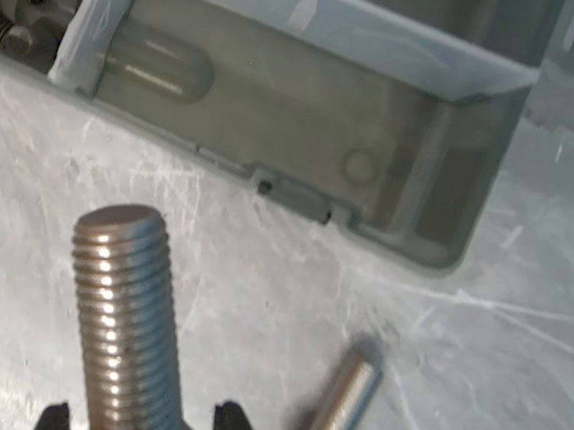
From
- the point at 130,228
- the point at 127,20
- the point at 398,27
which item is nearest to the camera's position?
the point at 130,228

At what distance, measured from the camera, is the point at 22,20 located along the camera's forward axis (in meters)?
0.20

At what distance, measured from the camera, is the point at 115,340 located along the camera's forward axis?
70 millimetres

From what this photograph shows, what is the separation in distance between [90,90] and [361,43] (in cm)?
11.3

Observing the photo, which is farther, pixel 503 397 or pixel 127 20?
pixel 503 397

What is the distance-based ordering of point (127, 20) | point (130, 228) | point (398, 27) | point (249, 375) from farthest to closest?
point (249, 375) > point (127, 20) > point (398, 27) > point (130, 228)

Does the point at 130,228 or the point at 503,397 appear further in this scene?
the point at 503,397

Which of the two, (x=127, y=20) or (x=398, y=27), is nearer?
(x=398, y=27)

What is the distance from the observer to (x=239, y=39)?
222 millimetres

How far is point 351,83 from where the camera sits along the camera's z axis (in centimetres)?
23.0

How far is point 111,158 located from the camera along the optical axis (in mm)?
218

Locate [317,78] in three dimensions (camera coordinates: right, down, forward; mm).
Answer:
(12, -56, 228)

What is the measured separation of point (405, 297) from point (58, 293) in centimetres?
14.9

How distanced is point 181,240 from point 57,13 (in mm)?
112

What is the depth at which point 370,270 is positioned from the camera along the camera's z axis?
23.8cm

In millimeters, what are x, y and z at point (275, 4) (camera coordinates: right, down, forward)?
(-5, -76, 195)

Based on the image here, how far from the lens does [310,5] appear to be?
0.18m

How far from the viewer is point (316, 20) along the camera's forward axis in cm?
19.5

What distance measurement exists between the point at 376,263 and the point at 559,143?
0.09 meters

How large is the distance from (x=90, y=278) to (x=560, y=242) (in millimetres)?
222

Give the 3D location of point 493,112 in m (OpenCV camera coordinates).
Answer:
(0.068, -0.035, 0.201)

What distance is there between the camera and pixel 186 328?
228mm

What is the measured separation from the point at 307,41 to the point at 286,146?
4.3 centimetres
